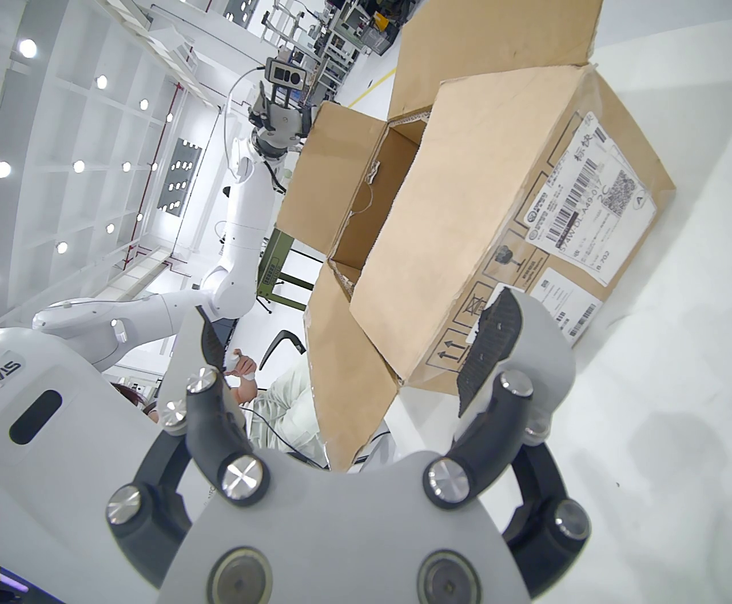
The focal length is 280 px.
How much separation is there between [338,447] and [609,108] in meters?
0.326

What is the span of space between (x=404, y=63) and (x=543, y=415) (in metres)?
0.429

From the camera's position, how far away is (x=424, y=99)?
0.981 ft

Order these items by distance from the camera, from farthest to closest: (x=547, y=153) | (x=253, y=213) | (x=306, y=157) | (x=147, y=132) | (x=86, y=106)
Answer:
(x=147, y=132), (x=86, y=106), (x=253, y=213), (x=306, y=157), (x=547, y=153)

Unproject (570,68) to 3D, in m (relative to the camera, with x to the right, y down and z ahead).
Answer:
(0.126, -0.129, 0.143)

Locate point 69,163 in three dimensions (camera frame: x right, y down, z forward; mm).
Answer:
(-4534, -2030, 4037)

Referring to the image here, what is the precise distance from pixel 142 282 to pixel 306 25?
6138mm

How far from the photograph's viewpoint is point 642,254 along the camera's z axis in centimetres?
21.5

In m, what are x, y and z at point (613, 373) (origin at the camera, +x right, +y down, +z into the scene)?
(0.218, 0.069, 0.212)

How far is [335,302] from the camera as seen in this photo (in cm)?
36.9

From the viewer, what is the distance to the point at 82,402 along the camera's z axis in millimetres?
304

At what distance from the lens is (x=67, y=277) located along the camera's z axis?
15.544 ft

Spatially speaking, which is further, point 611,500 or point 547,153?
point 611,500

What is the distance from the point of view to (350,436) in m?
0.240

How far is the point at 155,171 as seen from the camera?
5.918 m

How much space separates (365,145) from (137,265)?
24.415 feet

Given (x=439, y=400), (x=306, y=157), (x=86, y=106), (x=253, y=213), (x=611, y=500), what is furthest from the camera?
(x=86, y=106)

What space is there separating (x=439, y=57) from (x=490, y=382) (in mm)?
331

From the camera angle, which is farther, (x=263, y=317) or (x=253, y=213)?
(x=263, y=317)

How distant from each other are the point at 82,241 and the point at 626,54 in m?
7.137

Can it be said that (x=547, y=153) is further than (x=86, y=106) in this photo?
No

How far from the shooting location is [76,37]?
332.5cm

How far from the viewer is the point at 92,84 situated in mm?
3922
